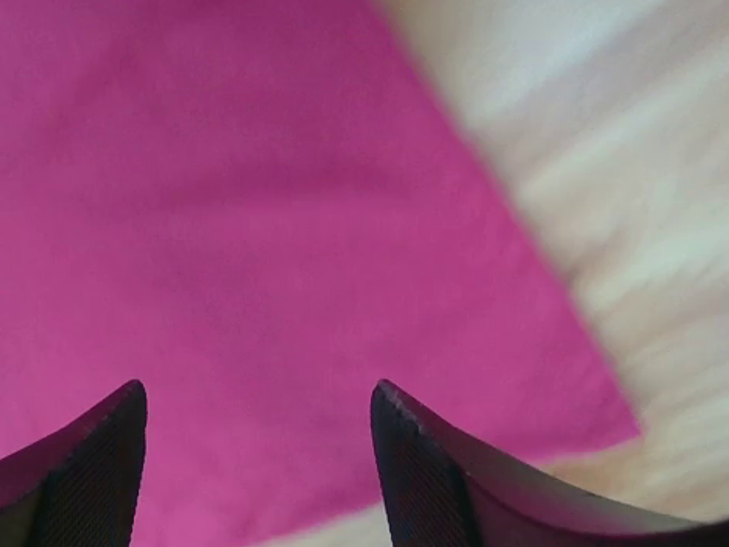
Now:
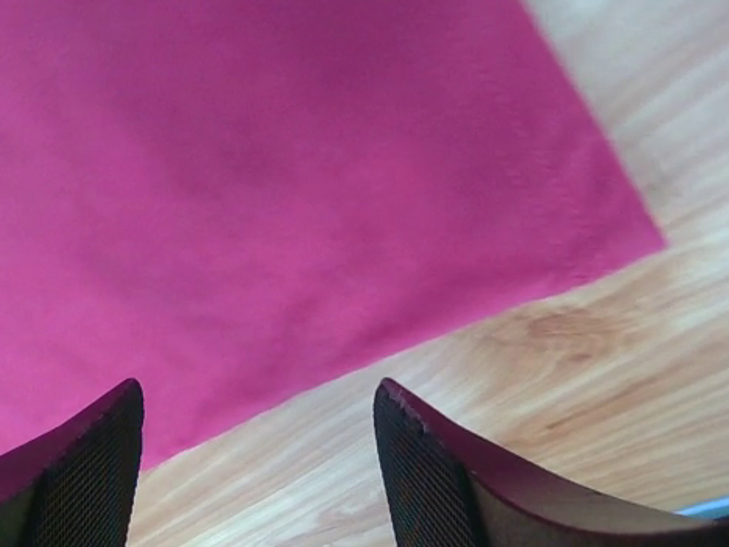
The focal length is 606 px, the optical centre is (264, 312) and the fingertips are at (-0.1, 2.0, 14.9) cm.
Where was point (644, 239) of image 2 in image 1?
[619, 420]
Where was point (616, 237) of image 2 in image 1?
[596, 415]
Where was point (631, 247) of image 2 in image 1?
[609, 426]
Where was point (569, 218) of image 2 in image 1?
[556, 390]
